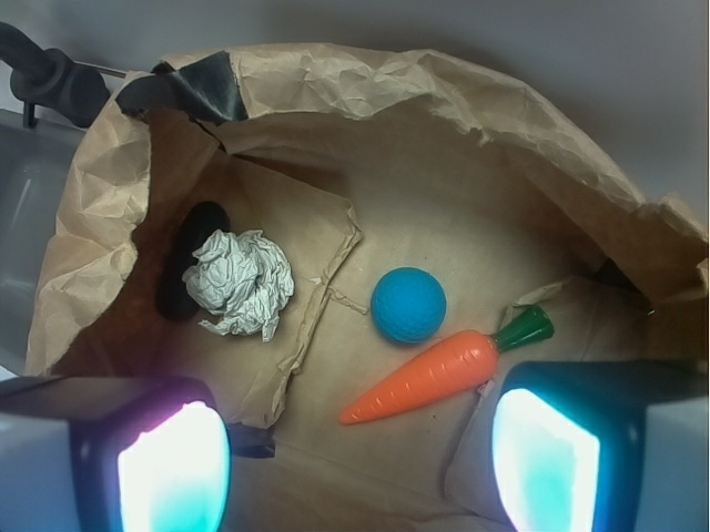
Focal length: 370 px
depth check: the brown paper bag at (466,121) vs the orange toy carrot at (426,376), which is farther The orange toy carrot is further.
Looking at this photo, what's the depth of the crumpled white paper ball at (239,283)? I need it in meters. 0.177 meters from the camera.
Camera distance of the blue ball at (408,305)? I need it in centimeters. Its depth is about 18.3 centimeters.
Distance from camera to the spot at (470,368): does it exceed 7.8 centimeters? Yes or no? yes
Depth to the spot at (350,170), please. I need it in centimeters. It's roughly 22.2 centimeters from the lens.
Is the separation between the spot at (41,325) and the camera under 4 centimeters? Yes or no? no
